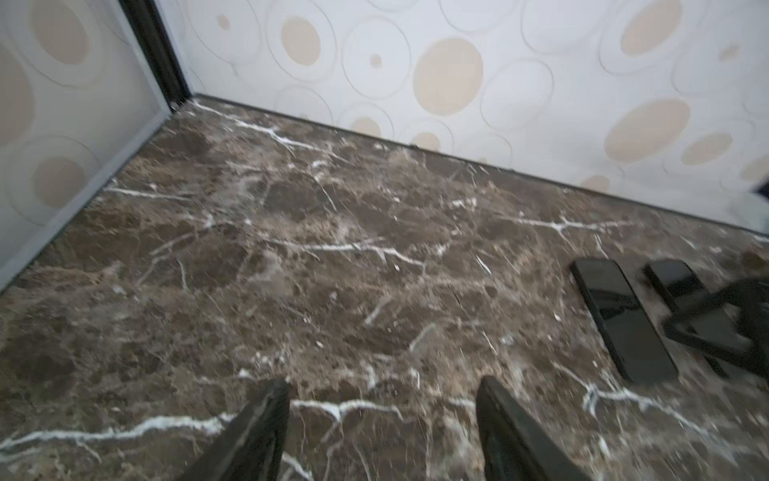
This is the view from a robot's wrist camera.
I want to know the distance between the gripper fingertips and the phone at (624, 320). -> 39.8 centimetres away.
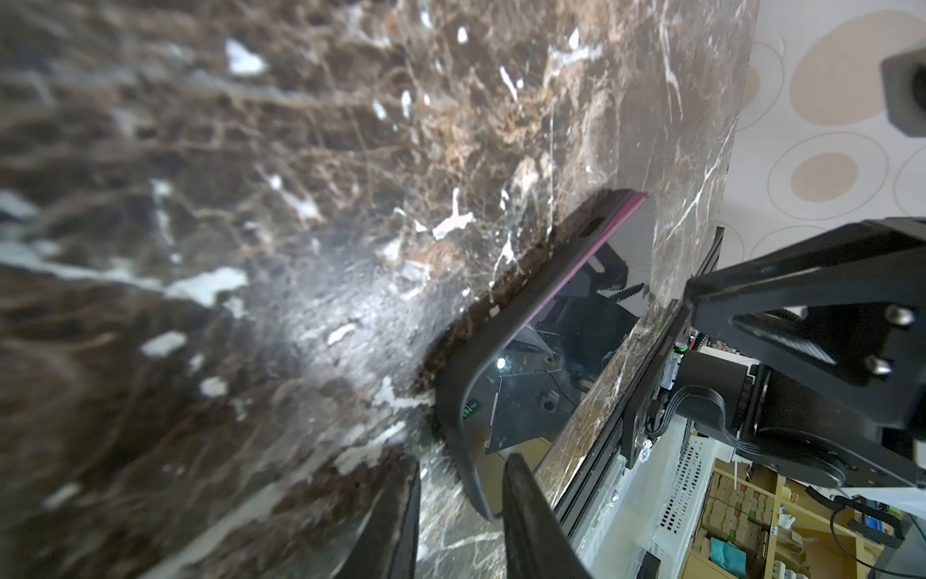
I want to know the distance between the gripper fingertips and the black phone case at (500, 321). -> 4.5 centimetres away.
